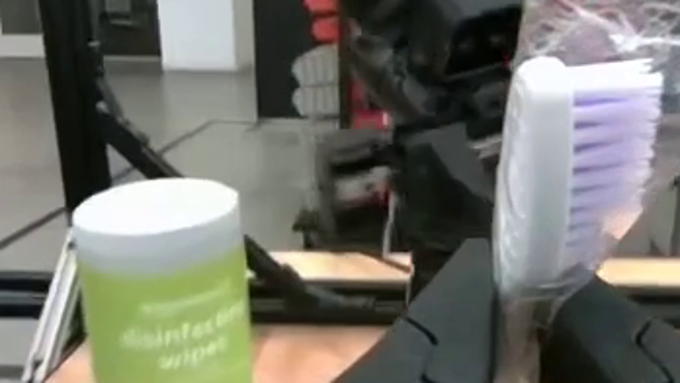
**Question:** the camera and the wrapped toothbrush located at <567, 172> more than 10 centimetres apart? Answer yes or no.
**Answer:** no

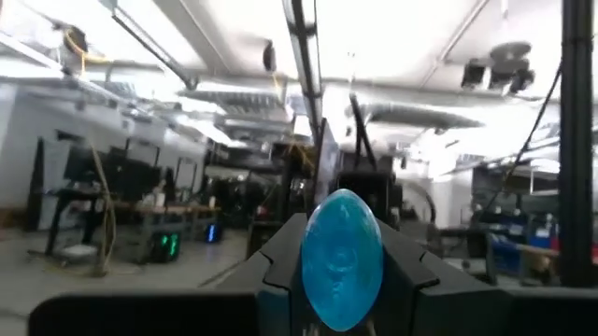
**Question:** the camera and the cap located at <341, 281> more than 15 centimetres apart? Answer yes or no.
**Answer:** no

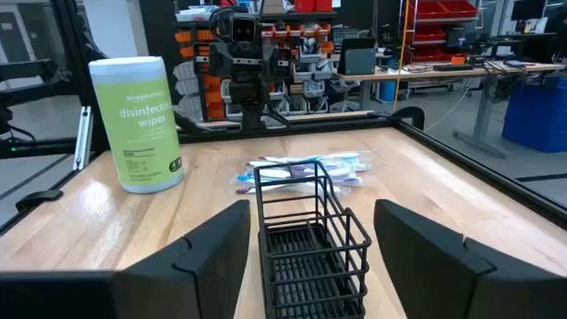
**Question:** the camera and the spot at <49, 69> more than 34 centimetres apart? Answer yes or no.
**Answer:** yes

